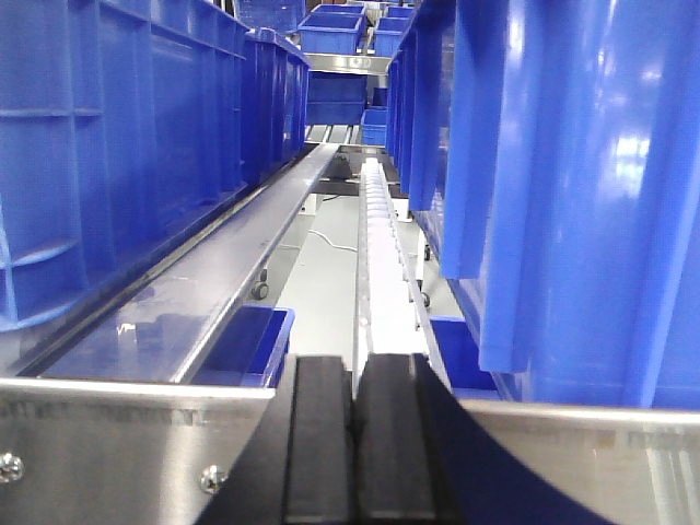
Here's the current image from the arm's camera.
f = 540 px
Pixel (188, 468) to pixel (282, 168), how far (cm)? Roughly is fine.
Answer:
65 cm
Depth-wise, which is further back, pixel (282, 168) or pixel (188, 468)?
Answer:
Pixel (282, 168) sits farther back.
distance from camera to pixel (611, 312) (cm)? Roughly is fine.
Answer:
17 cm, roughly.
